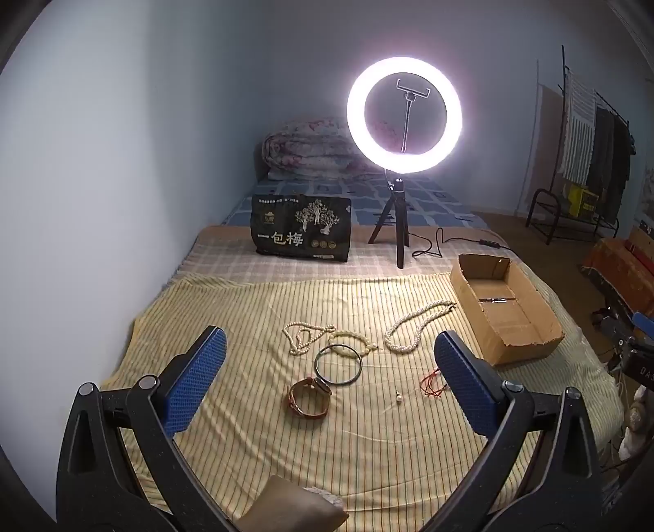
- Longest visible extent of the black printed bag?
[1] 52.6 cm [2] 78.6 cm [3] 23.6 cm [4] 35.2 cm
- 3
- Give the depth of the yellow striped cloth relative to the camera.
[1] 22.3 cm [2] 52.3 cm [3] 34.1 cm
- 1
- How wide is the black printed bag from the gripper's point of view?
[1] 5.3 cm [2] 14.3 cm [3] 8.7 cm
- 2
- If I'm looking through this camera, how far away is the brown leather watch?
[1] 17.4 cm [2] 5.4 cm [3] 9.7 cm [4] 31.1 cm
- 4
